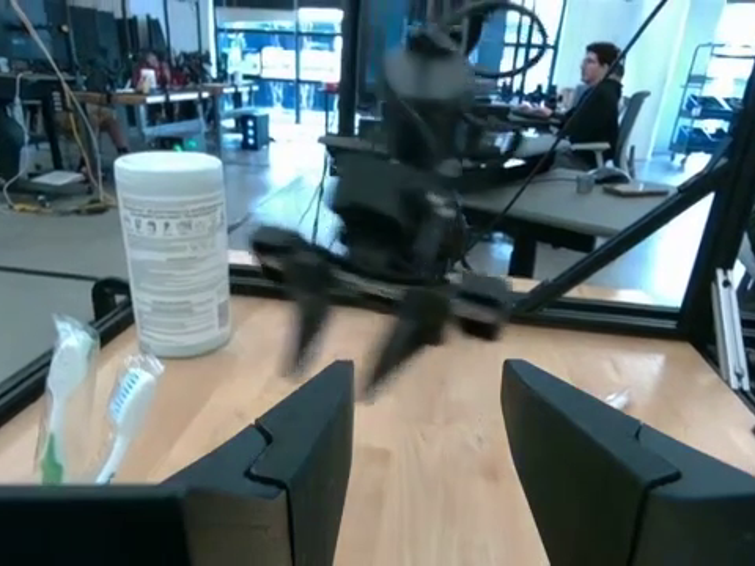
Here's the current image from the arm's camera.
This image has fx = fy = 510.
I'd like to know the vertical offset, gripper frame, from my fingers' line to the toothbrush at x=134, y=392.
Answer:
down: 70 mm
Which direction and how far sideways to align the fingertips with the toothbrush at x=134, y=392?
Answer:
left: 123 mm
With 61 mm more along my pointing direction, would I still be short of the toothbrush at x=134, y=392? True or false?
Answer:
true
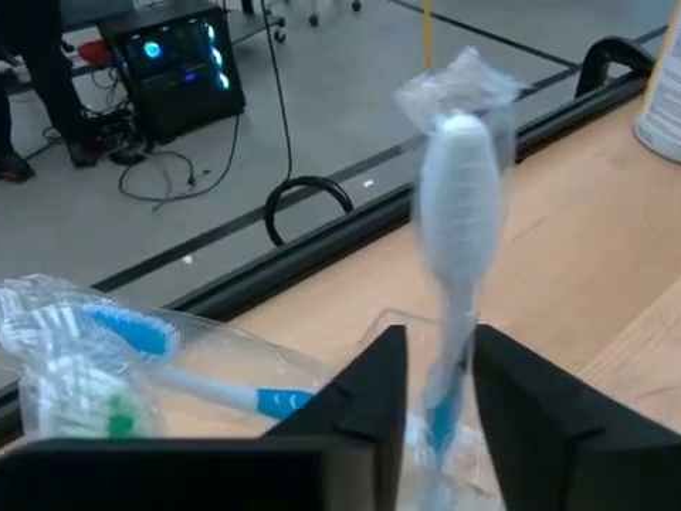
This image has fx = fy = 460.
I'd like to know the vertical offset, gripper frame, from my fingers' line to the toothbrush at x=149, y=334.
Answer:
up: 8 mm
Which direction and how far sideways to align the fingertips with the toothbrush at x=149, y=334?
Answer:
left: 61 mm
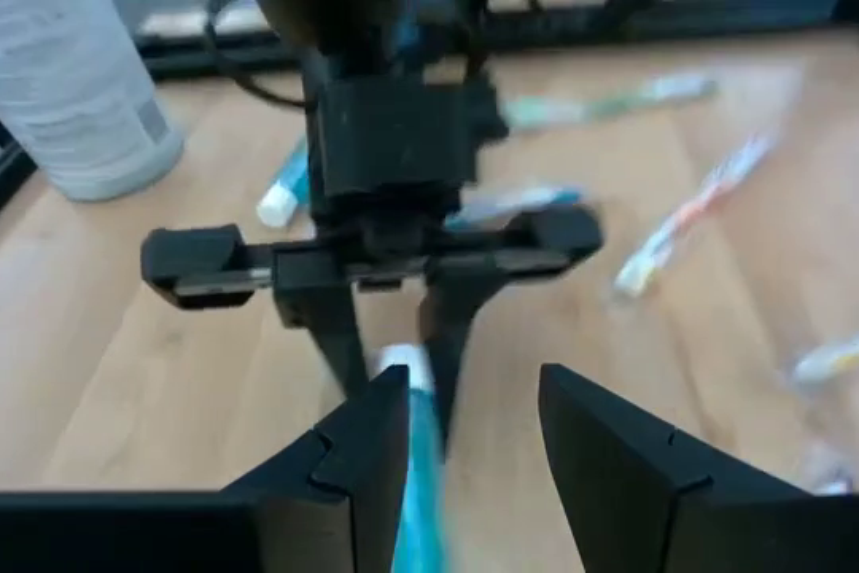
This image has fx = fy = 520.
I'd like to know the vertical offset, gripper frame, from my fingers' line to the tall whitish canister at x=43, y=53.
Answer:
up: 87 mm
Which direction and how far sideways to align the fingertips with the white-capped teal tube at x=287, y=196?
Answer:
left: 105 mm
